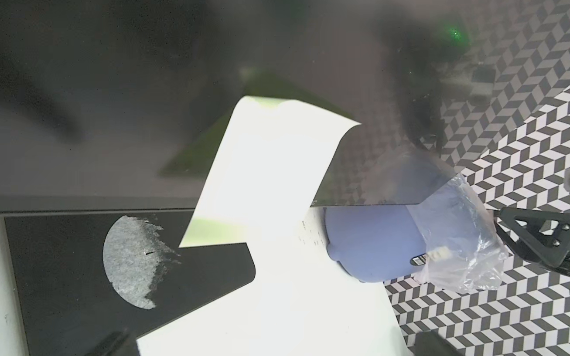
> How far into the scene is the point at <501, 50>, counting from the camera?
The camera is 19.3 centimetres from the point at <501, 50>.
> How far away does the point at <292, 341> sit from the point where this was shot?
42.8 centimetres or so.
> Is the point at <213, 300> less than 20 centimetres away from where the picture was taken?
Nope.
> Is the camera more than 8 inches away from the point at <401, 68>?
Nope.
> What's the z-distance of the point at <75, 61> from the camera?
About 6.6 centimetres.
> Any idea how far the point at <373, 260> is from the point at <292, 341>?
About 22.3 centimetres apart.
